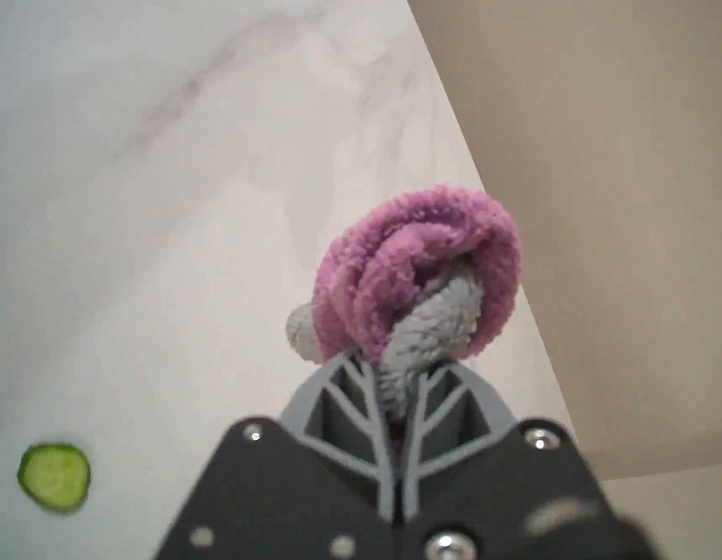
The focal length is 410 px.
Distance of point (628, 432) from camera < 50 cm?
No

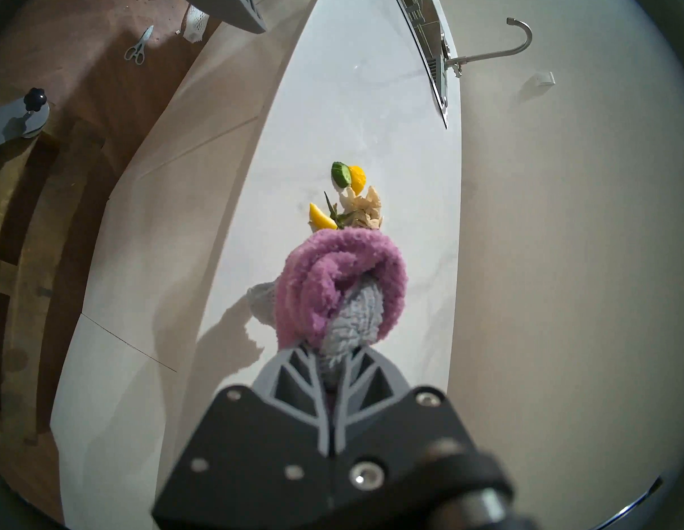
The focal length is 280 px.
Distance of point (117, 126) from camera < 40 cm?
No

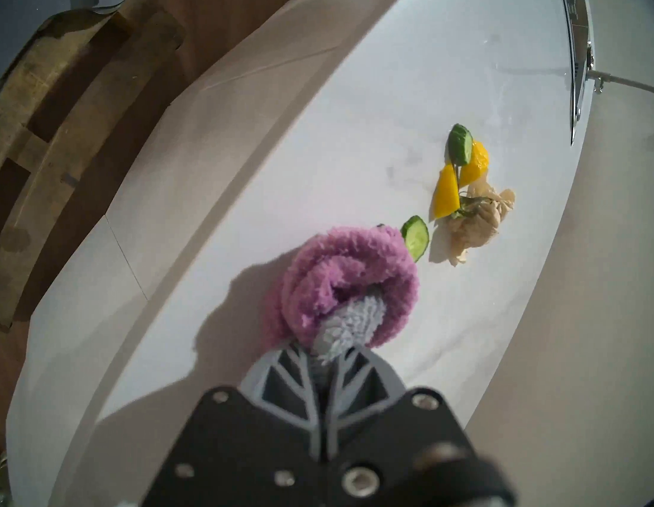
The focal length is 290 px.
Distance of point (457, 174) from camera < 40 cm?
Yes

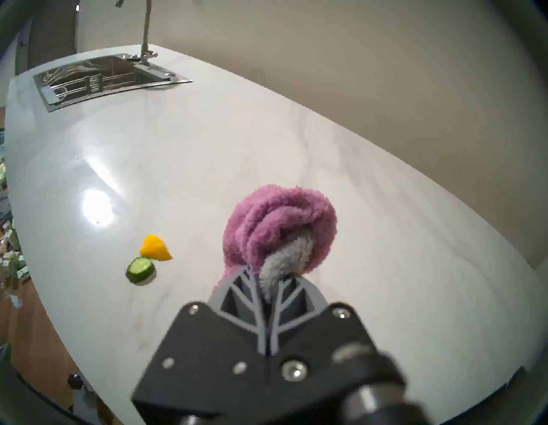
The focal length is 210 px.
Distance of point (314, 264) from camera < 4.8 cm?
No

